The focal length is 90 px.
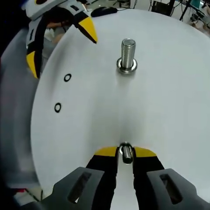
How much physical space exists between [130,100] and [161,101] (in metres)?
0.05

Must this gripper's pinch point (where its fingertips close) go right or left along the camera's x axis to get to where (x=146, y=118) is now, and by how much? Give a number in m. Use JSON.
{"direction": "right", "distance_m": 0.039}

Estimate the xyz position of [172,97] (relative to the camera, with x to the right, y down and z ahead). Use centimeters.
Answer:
(11.7, -1.4, 13.3)

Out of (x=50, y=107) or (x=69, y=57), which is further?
(x=69, y=57)

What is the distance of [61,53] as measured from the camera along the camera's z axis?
0.21m

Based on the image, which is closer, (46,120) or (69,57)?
(46,120)

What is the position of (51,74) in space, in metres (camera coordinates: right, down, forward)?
(-0.137, -0.074, 0.194)

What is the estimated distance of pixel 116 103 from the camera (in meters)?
0.15

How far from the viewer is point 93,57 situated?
0.18 metres

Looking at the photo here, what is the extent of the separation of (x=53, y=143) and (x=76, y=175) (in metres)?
0.13

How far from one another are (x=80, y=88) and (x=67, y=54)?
0.392 ft

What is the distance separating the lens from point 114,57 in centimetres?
17.1

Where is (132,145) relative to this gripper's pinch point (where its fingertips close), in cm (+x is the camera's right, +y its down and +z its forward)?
(1.5, -0.2, 0.7)

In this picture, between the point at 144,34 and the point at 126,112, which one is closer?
the point at 126,112

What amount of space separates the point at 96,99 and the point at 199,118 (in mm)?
209

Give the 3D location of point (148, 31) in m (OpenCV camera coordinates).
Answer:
(0.110, -0.215, 0.182)

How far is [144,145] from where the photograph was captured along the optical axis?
0.12m

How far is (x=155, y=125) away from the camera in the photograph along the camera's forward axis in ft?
0.42

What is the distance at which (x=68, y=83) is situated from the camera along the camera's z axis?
0.17 meters

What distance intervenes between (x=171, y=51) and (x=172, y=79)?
8.7 centimetres

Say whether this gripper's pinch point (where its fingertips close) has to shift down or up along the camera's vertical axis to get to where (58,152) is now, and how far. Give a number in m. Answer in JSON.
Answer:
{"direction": "down", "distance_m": 0.025}

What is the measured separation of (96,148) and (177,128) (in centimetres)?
14.0

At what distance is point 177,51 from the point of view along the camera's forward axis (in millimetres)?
153

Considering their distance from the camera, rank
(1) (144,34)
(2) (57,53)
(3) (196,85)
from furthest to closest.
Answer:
(2) (57,53) > (1) (144,34) > (3) (196,85)

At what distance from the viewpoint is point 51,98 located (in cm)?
17.6

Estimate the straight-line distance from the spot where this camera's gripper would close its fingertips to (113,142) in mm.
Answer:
21

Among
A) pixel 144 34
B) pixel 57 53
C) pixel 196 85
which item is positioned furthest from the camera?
pixel 57 53
